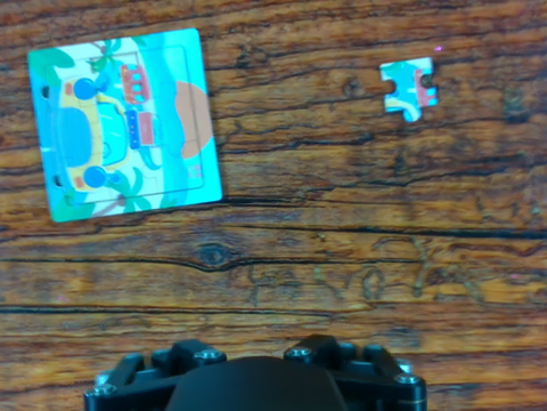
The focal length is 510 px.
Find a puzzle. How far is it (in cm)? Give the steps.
Location: (411, 97)
Endpoints: (405, 60), (413, 120)
Size in pixels = sqrt((413 - 405)**2 + (120 - 60)**2) = 61 px
Real size ~ 5.1 cm
Distance from the camera = focal length * real size / size in pixels = 510 * 5.1 / 61 = 42.6 cm
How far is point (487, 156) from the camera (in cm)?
43.8
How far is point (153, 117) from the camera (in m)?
0.444
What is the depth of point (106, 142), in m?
0.447
